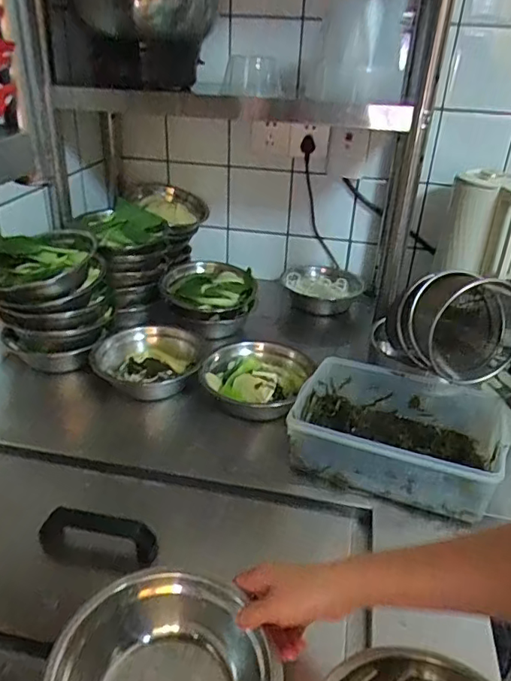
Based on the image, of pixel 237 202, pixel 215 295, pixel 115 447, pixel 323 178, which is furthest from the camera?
pixel 237 202

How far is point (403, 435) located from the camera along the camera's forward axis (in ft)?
2.633

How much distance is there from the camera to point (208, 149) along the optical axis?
3.794ft

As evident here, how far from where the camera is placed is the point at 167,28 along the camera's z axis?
0.872m

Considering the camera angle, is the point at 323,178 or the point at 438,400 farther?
the point at 323,178

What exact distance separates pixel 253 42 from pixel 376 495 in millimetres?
919

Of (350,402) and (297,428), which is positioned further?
(350,402)

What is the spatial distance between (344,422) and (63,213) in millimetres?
660

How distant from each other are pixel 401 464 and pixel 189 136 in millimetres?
820

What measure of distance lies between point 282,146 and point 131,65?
1.160ft

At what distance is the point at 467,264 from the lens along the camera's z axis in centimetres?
122.4

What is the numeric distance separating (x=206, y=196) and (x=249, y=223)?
0.400 ft

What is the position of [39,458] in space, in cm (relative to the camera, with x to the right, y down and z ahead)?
(-30.8, 16.9, 75.8)

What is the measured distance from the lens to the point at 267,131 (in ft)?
3.625

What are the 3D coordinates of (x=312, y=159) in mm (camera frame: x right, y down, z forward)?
(123, -388, 1142)

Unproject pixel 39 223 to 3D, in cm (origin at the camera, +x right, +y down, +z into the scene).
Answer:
(-40.9, -22.1, 100.6)

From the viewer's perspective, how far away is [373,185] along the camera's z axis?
1.154 m

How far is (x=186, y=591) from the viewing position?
518 millimetres

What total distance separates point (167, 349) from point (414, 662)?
2.068 ft

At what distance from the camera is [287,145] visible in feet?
3.707

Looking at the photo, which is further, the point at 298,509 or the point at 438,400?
the point at 438,400

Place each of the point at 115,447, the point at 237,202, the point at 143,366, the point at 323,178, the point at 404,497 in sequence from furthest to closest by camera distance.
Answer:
the point at 237,202 → the point at 323,178 → the point at 143,366 → the point at 115,447 → the point at 404,497

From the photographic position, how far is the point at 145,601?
1.693 ft
